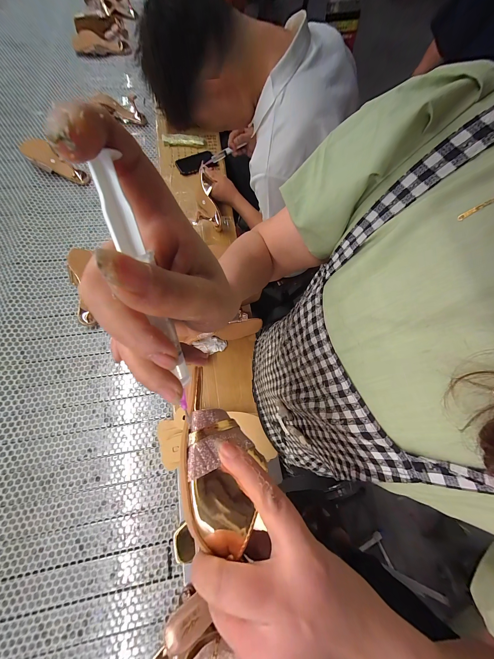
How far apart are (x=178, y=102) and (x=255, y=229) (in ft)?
1.35

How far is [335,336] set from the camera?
8.72 inches

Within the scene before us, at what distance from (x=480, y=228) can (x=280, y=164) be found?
1.452 feet

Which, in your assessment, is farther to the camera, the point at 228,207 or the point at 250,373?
the point at 228,207

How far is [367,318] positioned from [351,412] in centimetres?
8.9

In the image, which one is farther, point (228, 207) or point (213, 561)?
point (228, 207)

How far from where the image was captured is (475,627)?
2.105 ft

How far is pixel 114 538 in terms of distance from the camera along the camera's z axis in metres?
0.50

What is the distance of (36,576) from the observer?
465mm

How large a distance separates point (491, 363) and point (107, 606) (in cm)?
77.8

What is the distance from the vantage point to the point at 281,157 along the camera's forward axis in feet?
1.52

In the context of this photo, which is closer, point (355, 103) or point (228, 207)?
point (355, 103)

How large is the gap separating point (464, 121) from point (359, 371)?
0.641ft

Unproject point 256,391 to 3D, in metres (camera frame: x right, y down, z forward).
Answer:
(0.021, 0.134, 0.485)

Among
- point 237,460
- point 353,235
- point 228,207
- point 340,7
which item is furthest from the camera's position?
point 340,7

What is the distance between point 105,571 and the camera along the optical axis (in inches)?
18.86

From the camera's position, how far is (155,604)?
472mm

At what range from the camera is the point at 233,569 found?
0.13m

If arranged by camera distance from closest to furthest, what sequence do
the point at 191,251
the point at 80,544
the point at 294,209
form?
the point at 191,251 < the point at 294,209 < the point at 80,544

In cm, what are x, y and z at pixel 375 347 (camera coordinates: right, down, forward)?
(11.0, 1.5, 19.0)

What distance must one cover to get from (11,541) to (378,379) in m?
0.80

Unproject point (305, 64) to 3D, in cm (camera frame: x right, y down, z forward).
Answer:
(11.3, -50.8, 42.7)

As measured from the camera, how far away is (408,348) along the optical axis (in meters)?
0.17
